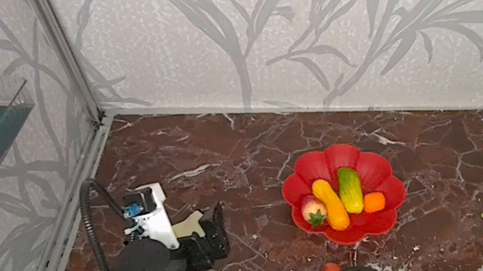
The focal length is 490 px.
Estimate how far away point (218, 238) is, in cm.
67.9
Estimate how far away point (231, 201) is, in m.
1.070
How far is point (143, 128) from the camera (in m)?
1.209
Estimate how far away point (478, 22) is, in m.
1.095
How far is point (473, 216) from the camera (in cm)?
104.6
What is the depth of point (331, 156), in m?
1.099
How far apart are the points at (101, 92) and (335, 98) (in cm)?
58.7
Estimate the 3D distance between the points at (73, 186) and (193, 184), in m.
0.301
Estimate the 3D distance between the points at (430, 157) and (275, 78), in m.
0.418
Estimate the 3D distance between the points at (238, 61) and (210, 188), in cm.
31.1
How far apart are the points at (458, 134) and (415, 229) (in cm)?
30.8
